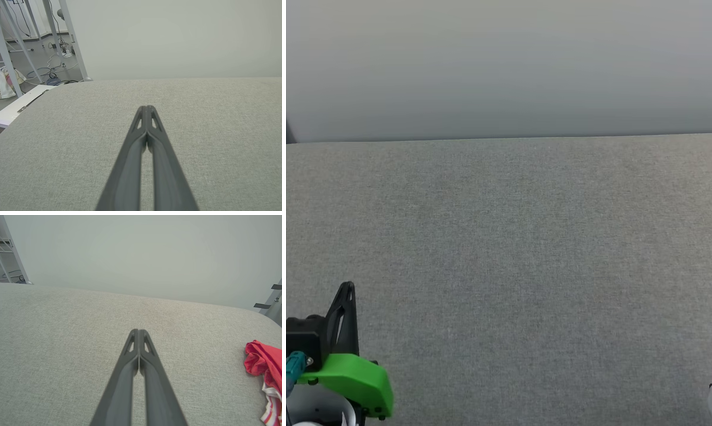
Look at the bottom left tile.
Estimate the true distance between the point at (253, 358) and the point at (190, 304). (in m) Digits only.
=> 0.237
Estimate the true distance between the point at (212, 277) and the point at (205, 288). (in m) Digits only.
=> 0.054
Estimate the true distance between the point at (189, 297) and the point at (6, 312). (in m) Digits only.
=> 0.657
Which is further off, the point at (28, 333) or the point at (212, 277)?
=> point at (212, 277)
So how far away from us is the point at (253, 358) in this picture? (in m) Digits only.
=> 0.266
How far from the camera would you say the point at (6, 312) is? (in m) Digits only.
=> 0.334
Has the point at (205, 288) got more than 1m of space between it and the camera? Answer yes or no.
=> no
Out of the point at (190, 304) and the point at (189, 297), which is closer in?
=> point at (190, 304)
